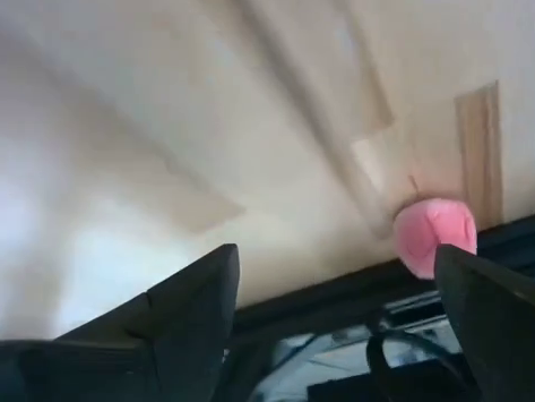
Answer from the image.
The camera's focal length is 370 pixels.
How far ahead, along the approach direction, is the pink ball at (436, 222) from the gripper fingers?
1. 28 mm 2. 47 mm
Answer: 1.
